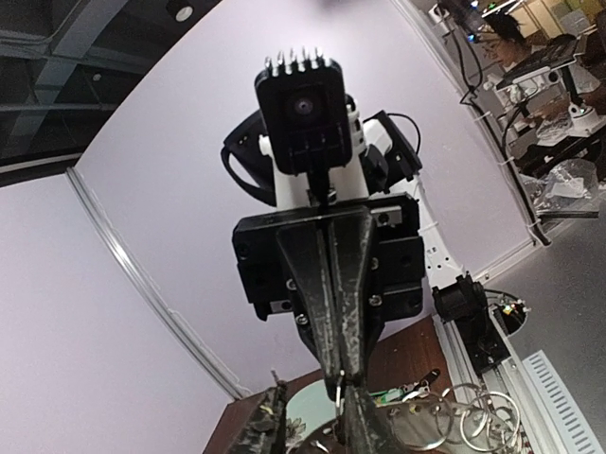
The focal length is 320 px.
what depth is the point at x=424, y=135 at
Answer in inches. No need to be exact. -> around 26 in
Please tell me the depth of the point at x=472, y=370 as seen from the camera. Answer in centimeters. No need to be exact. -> around 48 cm
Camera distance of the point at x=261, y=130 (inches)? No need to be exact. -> around 8 in
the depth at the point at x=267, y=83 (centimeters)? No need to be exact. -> around 11 cm
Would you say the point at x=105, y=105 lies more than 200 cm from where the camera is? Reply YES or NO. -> YES
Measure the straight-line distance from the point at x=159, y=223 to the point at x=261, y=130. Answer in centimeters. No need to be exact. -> around 74 cm
